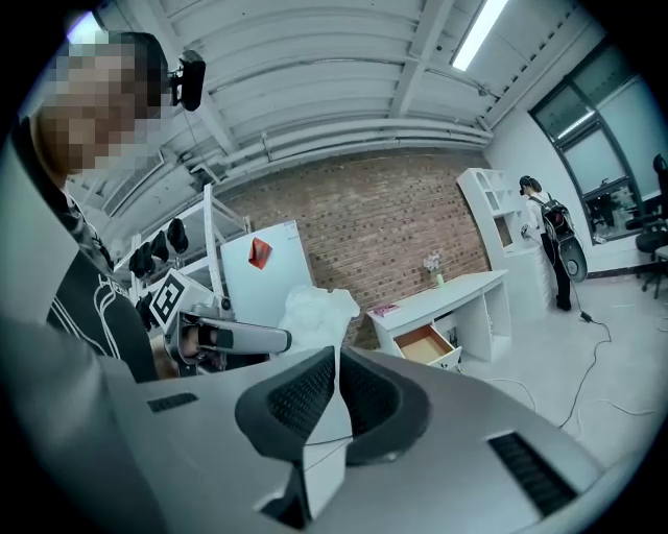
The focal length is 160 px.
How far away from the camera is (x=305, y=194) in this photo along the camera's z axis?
5.794 ft

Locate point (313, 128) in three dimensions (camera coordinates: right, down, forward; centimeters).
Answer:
(-24.2, -147.7, 138.2)

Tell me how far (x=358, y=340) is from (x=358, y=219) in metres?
1.318

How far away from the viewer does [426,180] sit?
6.146 feet

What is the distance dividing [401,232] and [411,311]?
984mm

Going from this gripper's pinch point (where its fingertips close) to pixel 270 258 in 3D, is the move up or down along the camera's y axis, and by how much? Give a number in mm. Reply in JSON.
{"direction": "up", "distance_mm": 102}

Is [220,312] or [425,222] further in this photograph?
[425,222]

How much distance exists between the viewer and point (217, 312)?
189mm

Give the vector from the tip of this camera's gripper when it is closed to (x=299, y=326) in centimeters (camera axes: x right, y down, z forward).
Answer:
(-3.6, 1.9, 6.9)

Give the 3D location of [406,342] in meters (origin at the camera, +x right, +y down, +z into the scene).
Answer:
(0.531, 0.582, 1.071)

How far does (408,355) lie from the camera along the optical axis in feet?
3.281

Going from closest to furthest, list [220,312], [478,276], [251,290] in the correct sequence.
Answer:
[220,312], [251,290], [478,276]

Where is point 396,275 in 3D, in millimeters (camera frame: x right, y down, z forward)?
(653, 110, 1662)

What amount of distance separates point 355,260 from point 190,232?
1682 millimetres

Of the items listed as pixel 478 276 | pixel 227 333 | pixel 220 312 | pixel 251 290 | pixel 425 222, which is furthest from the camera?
pixel 425 222

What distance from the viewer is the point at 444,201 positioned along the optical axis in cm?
184.0

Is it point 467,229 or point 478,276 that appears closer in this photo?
point 478,276

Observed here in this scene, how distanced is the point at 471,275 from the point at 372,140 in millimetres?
2048

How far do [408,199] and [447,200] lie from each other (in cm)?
63.8

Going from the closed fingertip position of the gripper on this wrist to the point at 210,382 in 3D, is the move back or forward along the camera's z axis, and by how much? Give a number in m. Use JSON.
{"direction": "back", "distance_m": 0.056}

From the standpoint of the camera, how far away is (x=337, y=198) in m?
1.767

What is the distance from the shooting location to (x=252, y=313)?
0.927 m

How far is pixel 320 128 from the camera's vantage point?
4.564 ft

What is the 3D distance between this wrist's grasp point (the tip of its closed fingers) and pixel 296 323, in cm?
8.2

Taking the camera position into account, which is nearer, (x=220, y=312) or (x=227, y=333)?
(x=227, y=333)

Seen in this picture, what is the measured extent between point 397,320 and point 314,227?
1.240 meters

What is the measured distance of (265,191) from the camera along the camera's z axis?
69.51 inches
